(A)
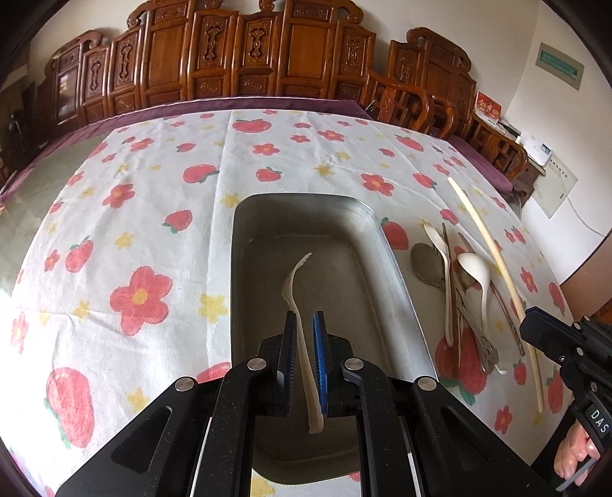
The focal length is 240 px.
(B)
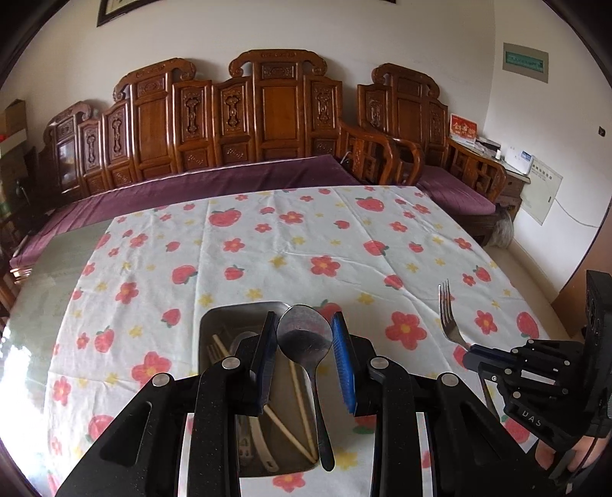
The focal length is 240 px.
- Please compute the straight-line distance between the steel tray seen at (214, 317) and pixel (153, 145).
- 1212 mm
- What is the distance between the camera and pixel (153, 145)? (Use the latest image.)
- 972 mm
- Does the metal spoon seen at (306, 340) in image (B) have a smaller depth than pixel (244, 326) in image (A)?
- yes
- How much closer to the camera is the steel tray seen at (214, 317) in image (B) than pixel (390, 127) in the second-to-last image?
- 263 mm
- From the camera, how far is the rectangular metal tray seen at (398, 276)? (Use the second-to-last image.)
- 167 mm
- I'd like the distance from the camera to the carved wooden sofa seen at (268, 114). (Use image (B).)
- 1055 mm
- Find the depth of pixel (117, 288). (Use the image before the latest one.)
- 174 mm
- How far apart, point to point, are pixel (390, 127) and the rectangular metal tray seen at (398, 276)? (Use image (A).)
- 563 mm
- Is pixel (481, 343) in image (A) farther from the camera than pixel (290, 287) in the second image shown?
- no
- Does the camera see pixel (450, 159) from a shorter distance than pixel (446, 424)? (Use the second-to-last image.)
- no
